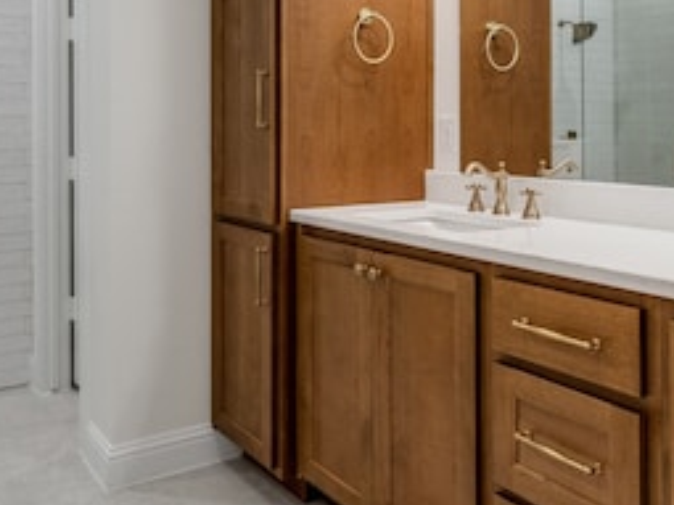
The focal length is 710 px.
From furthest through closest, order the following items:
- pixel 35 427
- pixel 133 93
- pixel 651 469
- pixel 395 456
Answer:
pixel 35 427 → pixel 133 93 → pixel 395 456 → pixel 651 469

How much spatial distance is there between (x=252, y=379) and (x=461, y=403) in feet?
2.74

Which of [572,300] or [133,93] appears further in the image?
[133,93]

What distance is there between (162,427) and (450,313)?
1.22m

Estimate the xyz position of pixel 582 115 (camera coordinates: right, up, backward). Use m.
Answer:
(0.69, 0.41, -2.09)

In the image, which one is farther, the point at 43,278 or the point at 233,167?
the point at 43,278

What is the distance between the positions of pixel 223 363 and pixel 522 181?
1.13 m

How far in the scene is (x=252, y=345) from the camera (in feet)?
7.50

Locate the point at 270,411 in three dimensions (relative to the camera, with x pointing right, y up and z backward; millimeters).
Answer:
(-211, -457, -2225)

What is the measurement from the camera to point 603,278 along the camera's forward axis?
1.34m

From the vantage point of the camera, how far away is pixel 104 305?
7.51 feet

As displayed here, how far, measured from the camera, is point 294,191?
2.13m

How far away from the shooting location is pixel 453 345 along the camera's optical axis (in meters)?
1.66

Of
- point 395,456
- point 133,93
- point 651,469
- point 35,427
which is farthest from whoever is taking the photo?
point 35,427

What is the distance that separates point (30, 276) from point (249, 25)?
66.8 inches

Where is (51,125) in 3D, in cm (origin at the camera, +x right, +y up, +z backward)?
(-124, 55, -294)

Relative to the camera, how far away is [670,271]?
131cm

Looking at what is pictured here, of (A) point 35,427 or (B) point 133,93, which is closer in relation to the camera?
(B) point 133,93

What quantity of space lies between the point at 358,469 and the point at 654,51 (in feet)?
4.41

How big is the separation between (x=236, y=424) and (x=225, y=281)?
454 millimetres

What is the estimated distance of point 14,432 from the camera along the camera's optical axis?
108 inches

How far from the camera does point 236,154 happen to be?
2271 millimetres

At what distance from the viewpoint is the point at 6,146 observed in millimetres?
2997
